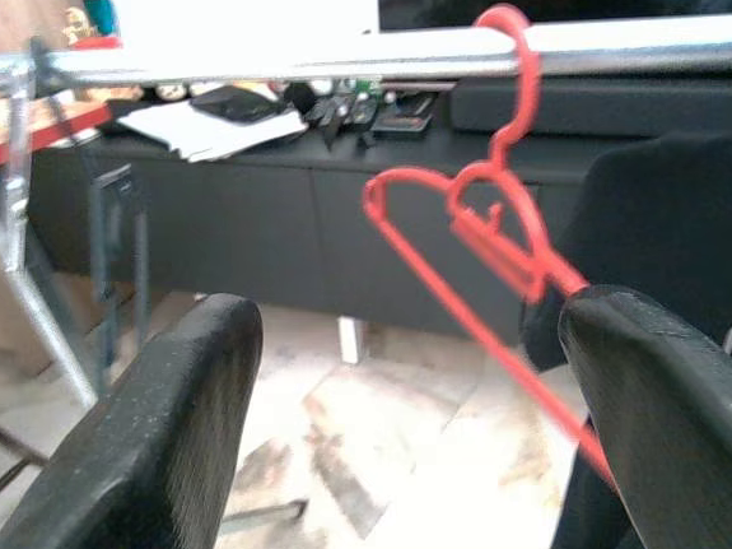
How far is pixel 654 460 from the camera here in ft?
0.23

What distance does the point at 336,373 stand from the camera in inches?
48.12

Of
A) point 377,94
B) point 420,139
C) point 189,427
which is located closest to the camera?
point 189,427

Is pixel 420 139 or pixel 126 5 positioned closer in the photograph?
pixel 420 139

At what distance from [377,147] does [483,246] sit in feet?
2.05

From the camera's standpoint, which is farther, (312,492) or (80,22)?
(80,22)

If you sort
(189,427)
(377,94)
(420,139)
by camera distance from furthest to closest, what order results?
(377,94)
(420,139)
(189,427)

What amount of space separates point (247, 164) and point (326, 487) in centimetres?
62.2

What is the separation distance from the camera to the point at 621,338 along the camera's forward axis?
0.258 feet

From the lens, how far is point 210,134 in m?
0.93

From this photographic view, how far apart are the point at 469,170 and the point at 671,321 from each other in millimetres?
221

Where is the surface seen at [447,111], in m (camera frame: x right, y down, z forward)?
(0.160, -0.321, 1.002)

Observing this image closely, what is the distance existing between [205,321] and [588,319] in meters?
0.07

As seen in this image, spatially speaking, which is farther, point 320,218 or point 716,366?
point 320,218

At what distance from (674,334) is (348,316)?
981 millimetres

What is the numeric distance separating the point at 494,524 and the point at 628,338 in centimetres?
93.2

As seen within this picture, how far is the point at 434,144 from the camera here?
2.898 feet

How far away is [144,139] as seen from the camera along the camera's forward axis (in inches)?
40.98

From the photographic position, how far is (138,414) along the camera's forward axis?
2.41 inches

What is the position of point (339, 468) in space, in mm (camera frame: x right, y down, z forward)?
(-53, 383, 1005)

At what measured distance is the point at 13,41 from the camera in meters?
1.17

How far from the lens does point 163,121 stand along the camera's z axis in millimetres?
1001

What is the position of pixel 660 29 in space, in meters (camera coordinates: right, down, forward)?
(0.131, -0.109, 0.223)
